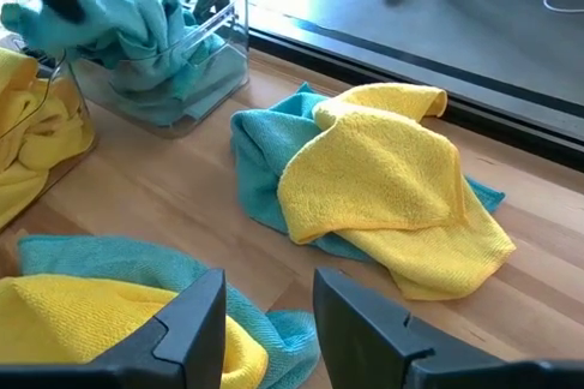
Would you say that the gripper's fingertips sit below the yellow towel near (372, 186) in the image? Yes.
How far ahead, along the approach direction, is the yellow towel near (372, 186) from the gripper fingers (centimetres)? 19.2 cm.
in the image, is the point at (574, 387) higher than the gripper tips No.
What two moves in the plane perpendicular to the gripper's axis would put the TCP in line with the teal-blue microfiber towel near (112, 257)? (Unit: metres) Left: 0.115 m, down: 0.089 m.
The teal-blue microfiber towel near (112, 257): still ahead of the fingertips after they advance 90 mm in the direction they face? Yes.
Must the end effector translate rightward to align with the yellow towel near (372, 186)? Yes.
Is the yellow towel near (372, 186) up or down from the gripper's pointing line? Down.
